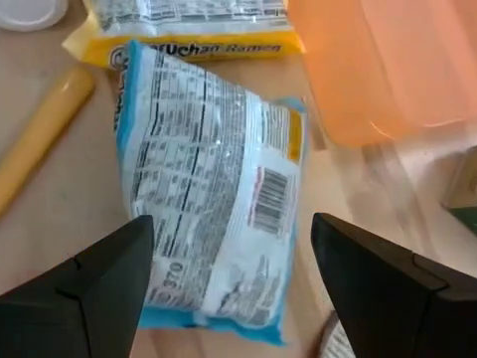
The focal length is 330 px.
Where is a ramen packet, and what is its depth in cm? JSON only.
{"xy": [195, 29], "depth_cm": 17.7}
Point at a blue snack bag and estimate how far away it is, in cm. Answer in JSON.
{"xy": [210, 142], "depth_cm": 14.6}
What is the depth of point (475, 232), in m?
0.237
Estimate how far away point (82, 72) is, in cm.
18.5
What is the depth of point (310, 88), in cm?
23.1
